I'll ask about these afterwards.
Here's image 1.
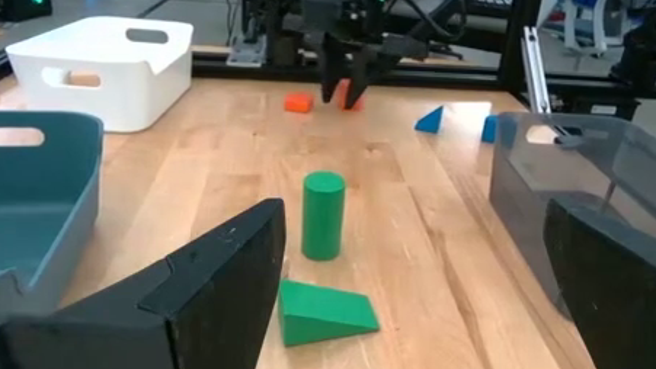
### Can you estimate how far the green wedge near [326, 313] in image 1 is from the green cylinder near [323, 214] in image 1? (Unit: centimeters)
7.1

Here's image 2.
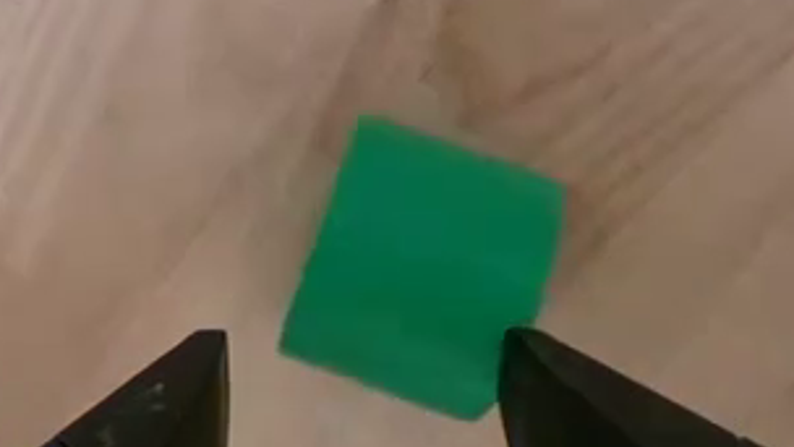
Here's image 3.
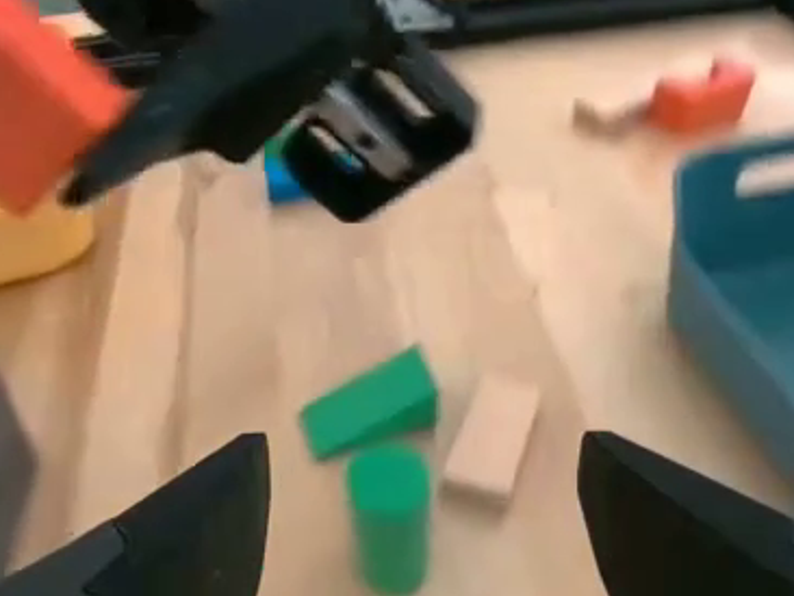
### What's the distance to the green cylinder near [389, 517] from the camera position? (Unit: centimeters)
22.8

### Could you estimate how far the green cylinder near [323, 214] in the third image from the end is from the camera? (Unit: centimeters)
32.7

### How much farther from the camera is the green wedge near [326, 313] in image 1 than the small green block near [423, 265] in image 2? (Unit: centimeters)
17.0

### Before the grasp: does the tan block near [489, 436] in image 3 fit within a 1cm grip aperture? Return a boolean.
false

